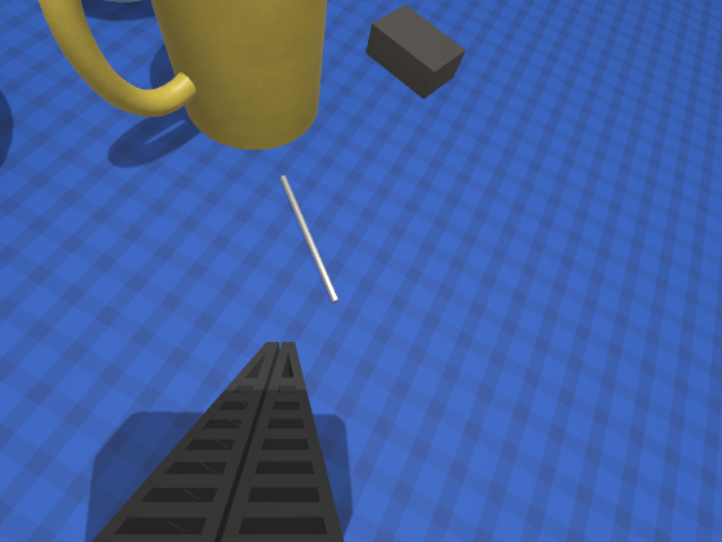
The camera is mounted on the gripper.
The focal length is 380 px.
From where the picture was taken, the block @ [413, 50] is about 20 cm away.
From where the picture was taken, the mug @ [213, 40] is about 13 cm away.
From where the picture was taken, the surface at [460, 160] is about 20 cm away.
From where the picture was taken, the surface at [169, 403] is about 14 cm away.
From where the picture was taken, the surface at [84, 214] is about 16 cm away.
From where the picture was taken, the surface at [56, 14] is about 10 cm away.
